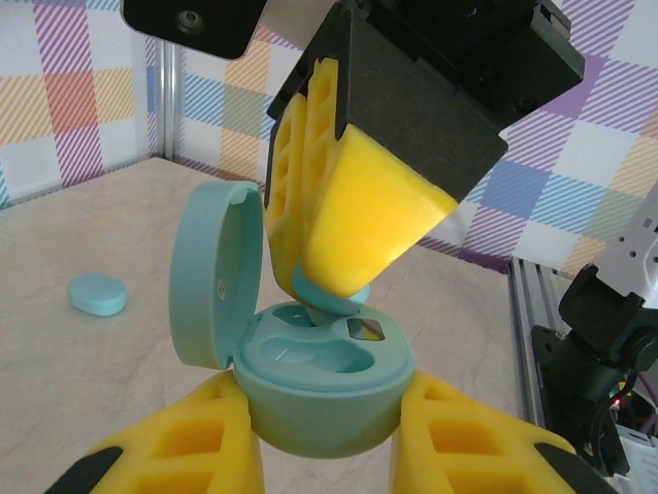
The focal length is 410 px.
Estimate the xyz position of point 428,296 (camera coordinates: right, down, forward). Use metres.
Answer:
(0.141, 0.070, 0.578)

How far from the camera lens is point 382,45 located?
10.3 cm

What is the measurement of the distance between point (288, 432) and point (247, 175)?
0.822 m

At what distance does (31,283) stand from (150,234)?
161 millimetres

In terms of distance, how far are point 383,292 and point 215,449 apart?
506mm

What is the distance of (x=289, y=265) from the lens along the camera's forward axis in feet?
0.348

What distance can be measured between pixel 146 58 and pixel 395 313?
0.657 meters

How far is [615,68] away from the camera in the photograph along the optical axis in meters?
0.586

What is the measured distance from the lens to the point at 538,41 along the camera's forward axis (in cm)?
10.8

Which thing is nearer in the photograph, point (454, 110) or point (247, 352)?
point (247, 352)

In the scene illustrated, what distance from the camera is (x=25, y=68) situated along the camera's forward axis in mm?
547

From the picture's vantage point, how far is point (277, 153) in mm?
135

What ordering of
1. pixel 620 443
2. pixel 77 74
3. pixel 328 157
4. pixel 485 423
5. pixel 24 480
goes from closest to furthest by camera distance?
pixel 485 423, pixel 328 157, pixel 24 480, pixel 620 443, pixel 77 74

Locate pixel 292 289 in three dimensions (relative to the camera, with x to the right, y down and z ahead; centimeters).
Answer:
(-0.9, 1.1, 10.4)

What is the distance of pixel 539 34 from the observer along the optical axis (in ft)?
0.352

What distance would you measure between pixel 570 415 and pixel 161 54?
0.859m

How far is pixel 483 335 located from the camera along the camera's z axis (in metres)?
0.526

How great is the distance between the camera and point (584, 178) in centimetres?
65.8

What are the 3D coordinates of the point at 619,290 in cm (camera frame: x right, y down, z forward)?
(27.1, 4.0, 37.7)

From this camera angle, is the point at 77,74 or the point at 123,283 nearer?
the point at 123,283

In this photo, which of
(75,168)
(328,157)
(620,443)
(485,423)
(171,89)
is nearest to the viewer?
(485,423)

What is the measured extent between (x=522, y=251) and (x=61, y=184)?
803mm
